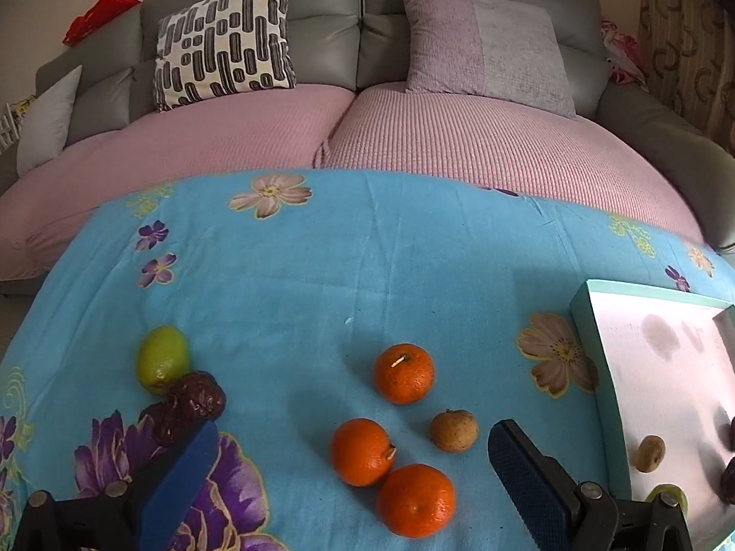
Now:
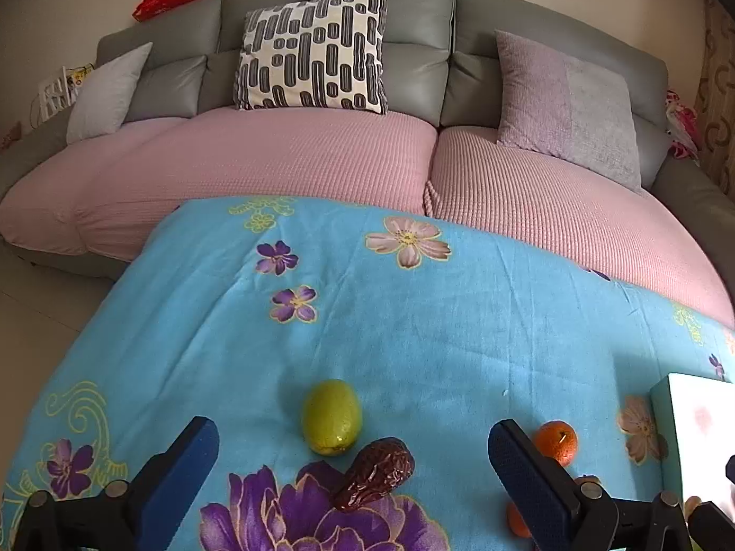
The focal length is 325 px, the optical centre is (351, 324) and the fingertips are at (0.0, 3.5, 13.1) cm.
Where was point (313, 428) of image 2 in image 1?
[140, 369]
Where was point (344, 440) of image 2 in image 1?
[166, 377]
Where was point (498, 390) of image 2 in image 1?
[339, 318]
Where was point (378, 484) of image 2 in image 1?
[182, 415]
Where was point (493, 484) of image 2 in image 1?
[320, 422]
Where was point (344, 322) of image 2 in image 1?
[193, 277]
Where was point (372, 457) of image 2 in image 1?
[177, 389]
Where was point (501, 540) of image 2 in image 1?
[332, 488]
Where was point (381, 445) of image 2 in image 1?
[187, 378]
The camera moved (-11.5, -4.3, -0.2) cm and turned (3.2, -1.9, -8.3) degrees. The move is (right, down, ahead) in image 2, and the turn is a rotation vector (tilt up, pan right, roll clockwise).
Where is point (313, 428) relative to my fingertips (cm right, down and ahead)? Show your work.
Match in image 1: (140, 369)
Lens distortion: too large to triangulate
Depth by eye ≈ 18.6 cm
Right of the camera ≈ -2.3 cm
Down from the camera ≈ 6.2 cm
From the fingertips = (right, down, depth) - fingertips = (-2.3, 6.2, 18.6) - (0.0, 3.5, 13.1) = (-2.3, 2.7, 5.5) cm
Between the fingers? no
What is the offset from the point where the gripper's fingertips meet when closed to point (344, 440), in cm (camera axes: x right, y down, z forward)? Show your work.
Match in image 1: (166, 377)
Lens distortion: too large to triangulate
Depth by eye ≈ 18.6 cm
Right of the camera ≈ -0.4 cm
Down from the camera ≈ 6.9 cm
From the fingertips = (right, down, depth) - fingertips = (-0.4, 6.9, 18.6) - (0.0, 3.5, 13.1) = (-0.4, 3.4, 5.5) cm
Between the fingers? no
